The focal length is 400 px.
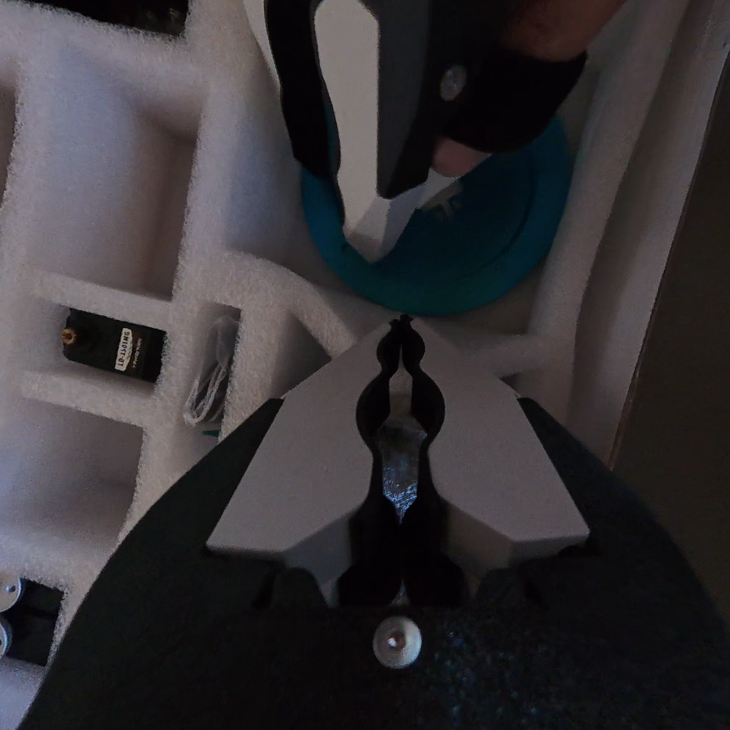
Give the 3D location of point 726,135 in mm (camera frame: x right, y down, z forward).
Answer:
(167, -106, 167)

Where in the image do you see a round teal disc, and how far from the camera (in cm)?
(472,257), 18.0 cm

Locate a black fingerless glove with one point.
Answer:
(513, 101)

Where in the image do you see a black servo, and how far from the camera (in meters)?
[114,348], 0.156 meters

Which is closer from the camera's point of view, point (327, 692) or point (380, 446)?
point (327, 692)

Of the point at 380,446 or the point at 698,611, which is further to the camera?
the point at 380,446

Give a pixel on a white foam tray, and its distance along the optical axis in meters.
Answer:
(109, 143), 0.167 meters

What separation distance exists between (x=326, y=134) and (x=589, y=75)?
0.416 ft

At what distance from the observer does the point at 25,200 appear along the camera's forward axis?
148 mm

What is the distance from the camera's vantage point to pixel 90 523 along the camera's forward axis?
0.17 metres

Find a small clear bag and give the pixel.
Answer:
[213, 371]

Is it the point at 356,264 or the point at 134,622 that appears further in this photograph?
the point at 356,264

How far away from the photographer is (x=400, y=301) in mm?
187

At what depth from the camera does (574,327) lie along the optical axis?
0.12 m

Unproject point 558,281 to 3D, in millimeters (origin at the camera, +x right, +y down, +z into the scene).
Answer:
(63, -27, 122)

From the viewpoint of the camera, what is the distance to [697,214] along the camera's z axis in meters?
0.17

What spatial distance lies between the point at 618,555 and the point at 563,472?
1.7cm

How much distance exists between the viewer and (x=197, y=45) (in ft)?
0.45

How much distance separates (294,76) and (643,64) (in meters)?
0.11

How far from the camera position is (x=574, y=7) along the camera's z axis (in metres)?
0.07

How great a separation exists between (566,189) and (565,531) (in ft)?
0.53

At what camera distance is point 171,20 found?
0.19 metres
